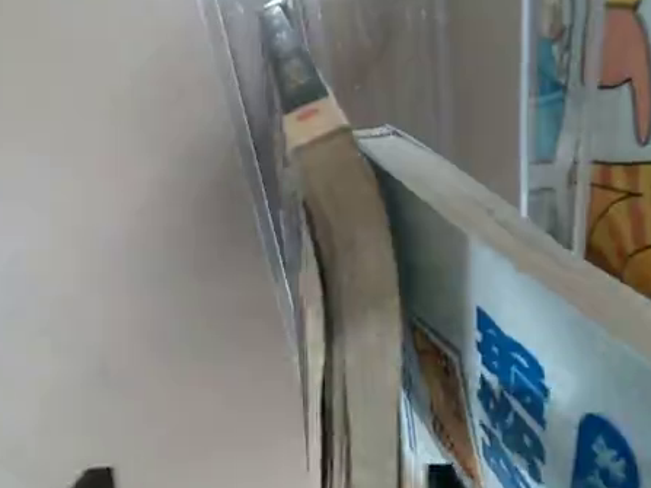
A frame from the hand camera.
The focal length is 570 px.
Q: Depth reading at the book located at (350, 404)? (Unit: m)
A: 0.151 m.
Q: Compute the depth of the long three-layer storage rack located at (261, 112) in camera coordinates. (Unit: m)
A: 0.312 m.
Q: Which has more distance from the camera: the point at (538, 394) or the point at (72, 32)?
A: The point at (72, 32).
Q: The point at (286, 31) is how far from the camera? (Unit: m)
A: 0.285 m.
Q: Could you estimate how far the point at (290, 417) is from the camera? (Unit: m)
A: 0.425 m.
